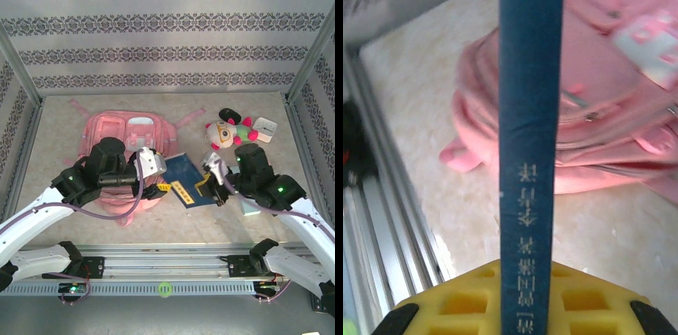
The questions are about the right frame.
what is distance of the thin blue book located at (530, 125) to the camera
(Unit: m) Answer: 0.041 m
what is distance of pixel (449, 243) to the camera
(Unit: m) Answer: 0.354 m
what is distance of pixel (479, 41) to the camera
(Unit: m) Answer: 0.443 m
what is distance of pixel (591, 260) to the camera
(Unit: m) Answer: 0.305 m
